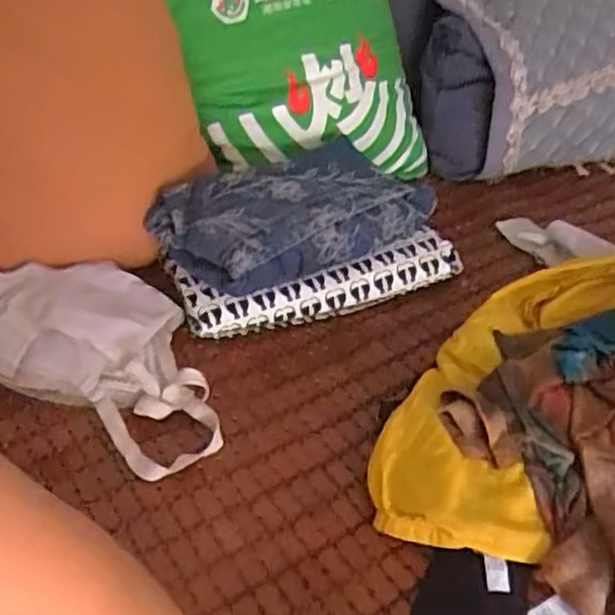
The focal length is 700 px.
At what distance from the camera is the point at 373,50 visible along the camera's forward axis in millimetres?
897

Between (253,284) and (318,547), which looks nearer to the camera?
(318,547)

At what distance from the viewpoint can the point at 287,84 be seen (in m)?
0.866

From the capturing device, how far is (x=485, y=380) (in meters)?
0.638

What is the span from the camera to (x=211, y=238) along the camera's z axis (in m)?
0.679

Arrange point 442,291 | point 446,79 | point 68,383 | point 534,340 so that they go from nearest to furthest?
point 68,383 < point 534,340 < point 442,291 < point 446,79

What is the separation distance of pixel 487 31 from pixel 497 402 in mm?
530

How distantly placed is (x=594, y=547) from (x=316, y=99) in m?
0.584

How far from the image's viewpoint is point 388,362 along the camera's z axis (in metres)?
0.695

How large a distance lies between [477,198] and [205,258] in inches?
17.59

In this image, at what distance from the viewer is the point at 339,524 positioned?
548 mm

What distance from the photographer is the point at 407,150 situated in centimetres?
96.8

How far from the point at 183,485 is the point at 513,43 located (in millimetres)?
683

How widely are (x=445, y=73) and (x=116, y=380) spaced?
1.991 ft

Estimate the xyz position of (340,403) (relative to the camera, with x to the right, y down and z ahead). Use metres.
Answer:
(0.031, 0.090, 0.654)

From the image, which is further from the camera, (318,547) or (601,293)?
(601,293)

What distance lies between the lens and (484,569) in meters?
0.511

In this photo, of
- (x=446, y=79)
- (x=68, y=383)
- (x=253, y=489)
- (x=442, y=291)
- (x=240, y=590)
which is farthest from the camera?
(x=446, y=79)

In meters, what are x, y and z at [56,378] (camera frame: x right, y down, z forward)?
(-0.226, 0.064, 0.627)

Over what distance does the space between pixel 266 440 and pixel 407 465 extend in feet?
0.413

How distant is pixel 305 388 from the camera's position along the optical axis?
26.39 inches

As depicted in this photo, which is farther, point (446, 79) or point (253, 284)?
point (446, 79)

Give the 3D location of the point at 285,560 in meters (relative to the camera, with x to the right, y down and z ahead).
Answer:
(-0.016, 0.189, 0.521)
